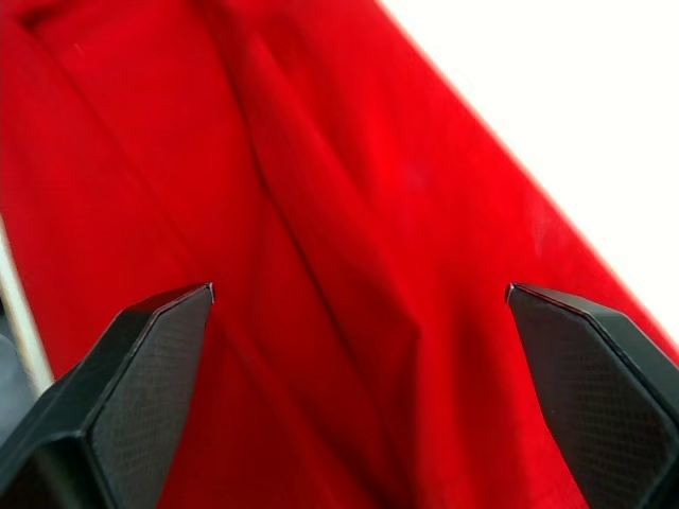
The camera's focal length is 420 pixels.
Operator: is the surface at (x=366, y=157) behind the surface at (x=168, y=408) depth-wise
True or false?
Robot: true
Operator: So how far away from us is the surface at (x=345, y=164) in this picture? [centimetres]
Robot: 14.6 centimeters
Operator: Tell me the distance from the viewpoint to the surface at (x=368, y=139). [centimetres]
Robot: 15.1 centimeters
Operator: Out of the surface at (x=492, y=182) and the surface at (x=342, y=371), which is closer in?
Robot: the surface at (x=342, y=371)
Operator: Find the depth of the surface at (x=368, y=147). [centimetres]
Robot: 15.0 centimeters
